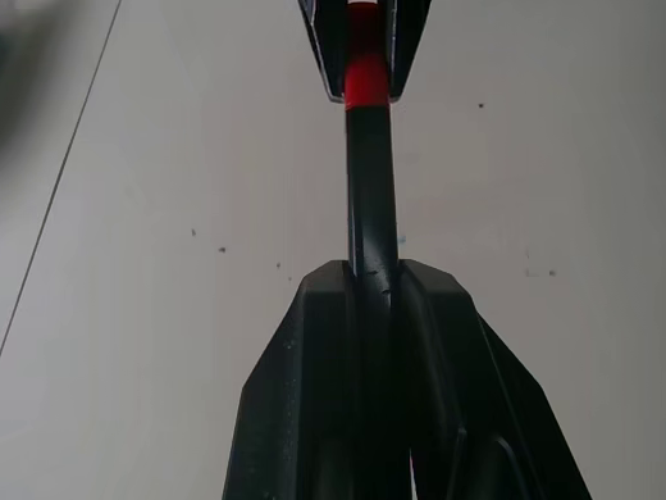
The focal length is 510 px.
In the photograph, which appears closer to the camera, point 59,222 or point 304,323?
point 304,323

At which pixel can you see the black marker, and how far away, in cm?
(370, 185), 9.9 cm

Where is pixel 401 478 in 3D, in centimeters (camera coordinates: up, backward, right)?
(-3.5, -7.7, 1.0)

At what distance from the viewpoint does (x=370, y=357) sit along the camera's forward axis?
8.3cm

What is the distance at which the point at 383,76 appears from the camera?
0.108 meters

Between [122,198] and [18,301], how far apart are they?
0.071m

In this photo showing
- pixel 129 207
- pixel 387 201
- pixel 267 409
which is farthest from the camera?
pixel 129 207

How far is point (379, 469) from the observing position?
0.077 m

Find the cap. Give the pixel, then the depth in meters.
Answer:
(363, 71), 0.108 meters

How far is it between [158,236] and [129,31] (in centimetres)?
18.4

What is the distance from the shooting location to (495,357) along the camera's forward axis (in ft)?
0.220

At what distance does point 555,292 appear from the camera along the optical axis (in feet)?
0.548

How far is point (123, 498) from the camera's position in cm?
17.3

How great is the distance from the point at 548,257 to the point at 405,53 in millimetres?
100

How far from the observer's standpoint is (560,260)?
0.172 m

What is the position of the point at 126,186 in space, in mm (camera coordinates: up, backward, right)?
(33, -258, -107)

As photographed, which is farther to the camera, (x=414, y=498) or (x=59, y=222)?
(x=59, y=222)

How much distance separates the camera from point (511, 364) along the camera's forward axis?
0.220ft
